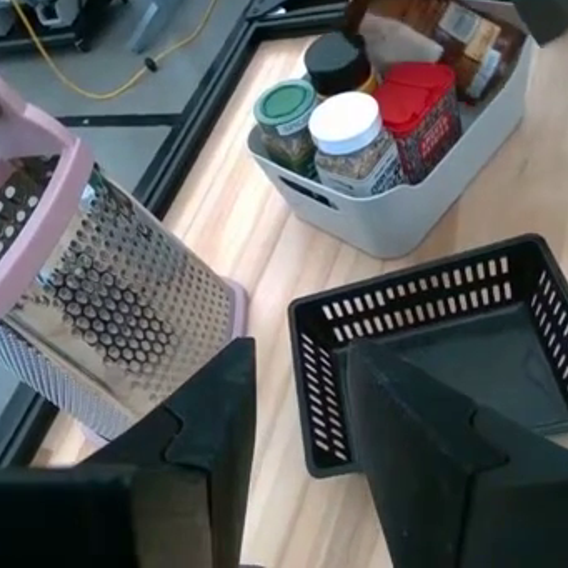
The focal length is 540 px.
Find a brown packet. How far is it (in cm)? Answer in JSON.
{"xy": [397, 19], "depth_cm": 38.4}
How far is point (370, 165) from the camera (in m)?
0.346
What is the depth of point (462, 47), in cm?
38.5
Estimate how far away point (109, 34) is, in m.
2.777
